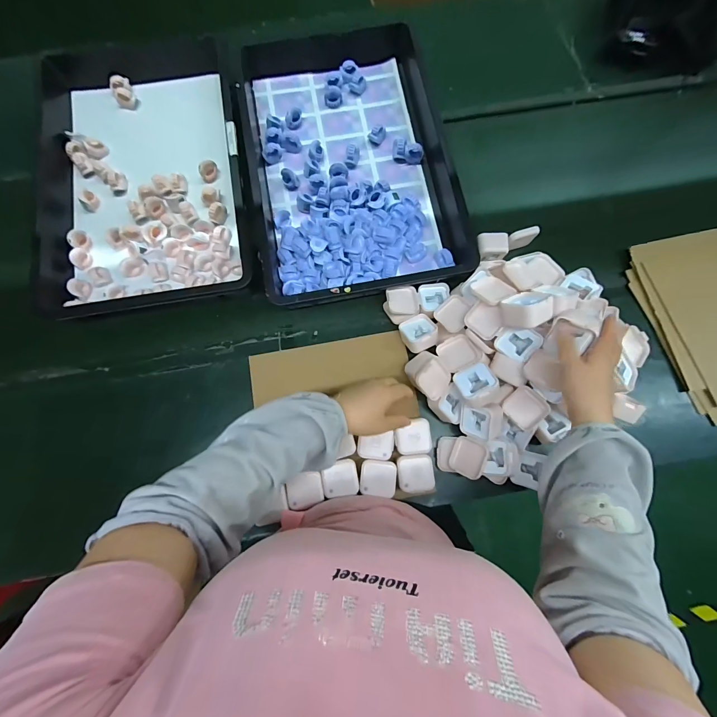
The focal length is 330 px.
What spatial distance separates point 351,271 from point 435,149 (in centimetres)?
32.3

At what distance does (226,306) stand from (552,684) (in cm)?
63.5

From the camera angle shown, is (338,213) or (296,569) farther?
(338,213)

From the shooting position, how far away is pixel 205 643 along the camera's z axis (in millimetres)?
191

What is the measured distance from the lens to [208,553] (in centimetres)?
31.5

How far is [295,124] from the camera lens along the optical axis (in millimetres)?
682

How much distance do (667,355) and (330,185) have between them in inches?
27.02

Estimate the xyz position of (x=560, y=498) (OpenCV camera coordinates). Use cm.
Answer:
(22.2, 15.3, 36.5)

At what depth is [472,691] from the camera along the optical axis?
0.174 m

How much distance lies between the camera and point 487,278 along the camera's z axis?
1.745 ft

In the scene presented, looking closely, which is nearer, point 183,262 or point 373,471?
point 373,471

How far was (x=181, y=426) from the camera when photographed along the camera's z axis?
1.930ft

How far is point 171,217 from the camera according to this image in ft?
2.076

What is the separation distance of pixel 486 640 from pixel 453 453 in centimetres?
35.1

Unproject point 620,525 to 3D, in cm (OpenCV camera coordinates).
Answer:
(25.0, 16.0, 31.8)

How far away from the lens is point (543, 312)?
45.5 centimetres

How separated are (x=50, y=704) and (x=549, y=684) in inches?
9.84

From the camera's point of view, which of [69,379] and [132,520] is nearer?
[132,520]

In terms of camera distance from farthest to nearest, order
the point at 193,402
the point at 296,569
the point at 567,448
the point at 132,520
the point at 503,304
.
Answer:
the point at 193,402
the point at 503,304
the point at 567,448
the point at 132,520
the point at 296,569

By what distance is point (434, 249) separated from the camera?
24.81 inches

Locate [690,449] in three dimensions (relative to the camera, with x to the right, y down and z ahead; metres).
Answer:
(0.600, 0.165, 0.602)

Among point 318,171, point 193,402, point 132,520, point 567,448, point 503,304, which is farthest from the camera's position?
point 318,171

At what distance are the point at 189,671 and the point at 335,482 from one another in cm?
33.5
